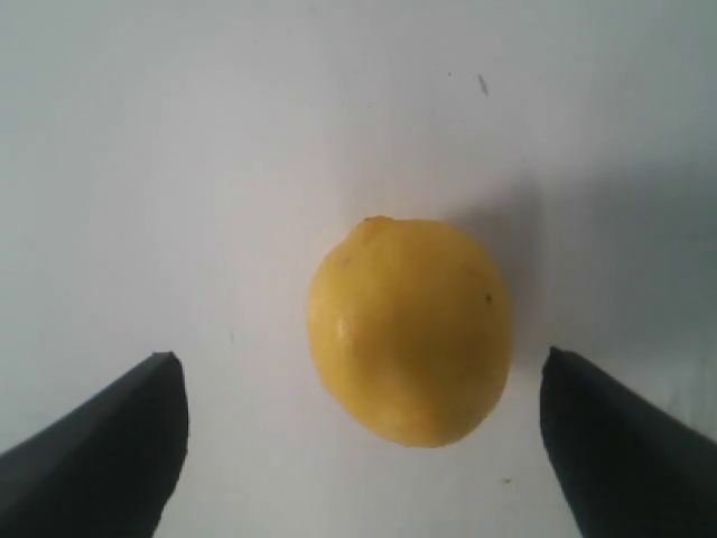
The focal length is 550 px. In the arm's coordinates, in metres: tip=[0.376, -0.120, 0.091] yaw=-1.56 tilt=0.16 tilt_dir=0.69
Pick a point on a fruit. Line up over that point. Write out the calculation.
Fruit: at (411, 332)
Spot straight below the gripper: (370, 355)
Gap right in the image: about 0.010 m
Gap up in the image: about 0.007 m
Image right, in the arm's axes = (cos(yaw), sin(yaw)) = (cos(-1.56), sin(-1.56)) = (0.011, -1.000)
Image up, in the arm's axes = (-sin(yaw), cos(yaw)) = (1.000, 0.011)
Move = gap right * image right + gap up * image up = 0.010 * (0.011, -1.000) + 0.007 * (1.000, 0.011) = (0.007, -0.010) m
Target = tip + move = (0.376, -0.120) + (0.007, -0.010) = (0.383, -0.130) m
Distance to move = sqrt(0.007^2 + (-0.010)^2) = 0.012 m
Lined up before the move (within 0.02 m)? 0.012 < 0.02, so yes
